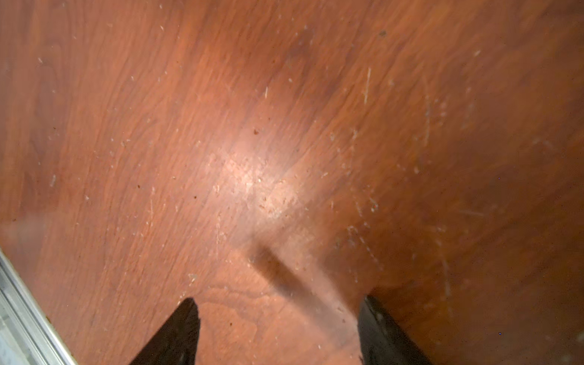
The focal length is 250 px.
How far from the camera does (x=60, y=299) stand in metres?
0.20

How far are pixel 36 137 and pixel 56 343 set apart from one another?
0.17m

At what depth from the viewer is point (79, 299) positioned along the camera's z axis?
0.616 feet

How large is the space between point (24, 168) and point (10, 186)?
3.7 centimetres

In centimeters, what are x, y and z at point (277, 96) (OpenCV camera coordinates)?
(-0.6, -3.1, 9.5)

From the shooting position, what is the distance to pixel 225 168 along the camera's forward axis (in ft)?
0.37

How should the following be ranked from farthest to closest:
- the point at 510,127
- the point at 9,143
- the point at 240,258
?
the point at 9,143, the point at 240,258, the point at 510,127

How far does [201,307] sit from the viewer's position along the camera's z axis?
136 millimetres

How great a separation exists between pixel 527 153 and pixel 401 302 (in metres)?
0.06

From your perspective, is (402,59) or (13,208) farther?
(13,208)

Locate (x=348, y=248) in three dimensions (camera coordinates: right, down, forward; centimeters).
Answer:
(2.1, 2.3, 9.8)

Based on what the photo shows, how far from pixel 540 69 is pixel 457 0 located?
0.03 m

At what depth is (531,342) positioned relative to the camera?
8.3 centimetres

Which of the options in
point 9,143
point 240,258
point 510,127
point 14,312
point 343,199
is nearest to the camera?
point 510,127

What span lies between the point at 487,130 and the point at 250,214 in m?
0.09

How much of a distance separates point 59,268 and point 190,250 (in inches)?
5.80

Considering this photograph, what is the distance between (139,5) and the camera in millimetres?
110

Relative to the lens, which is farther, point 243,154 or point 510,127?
point 243,154

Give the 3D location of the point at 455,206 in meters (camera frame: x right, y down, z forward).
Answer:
(0.051, 0.007, 0.082)

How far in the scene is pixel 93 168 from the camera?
14.9 centimetres

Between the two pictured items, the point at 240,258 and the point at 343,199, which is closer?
the point at 343,199

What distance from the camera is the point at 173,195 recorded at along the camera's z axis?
0.13m

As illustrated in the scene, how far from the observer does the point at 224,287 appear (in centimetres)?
12.6
